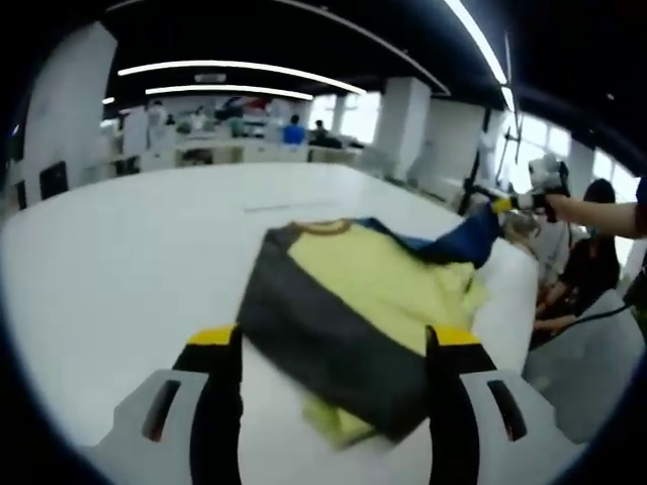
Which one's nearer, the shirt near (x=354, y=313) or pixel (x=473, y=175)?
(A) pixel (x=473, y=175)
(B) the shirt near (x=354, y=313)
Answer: B
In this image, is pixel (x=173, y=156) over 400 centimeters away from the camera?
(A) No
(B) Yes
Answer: A
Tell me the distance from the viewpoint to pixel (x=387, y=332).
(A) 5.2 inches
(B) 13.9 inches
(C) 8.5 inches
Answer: C
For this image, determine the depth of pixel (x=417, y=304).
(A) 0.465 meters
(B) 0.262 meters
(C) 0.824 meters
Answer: B
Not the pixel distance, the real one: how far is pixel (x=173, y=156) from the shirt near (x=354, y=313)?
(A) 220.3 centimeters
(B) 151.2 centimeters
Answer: A
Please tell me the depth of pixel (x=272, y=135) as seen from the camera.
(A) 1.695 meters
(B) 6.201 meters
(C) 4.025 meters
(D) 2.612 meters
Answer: D
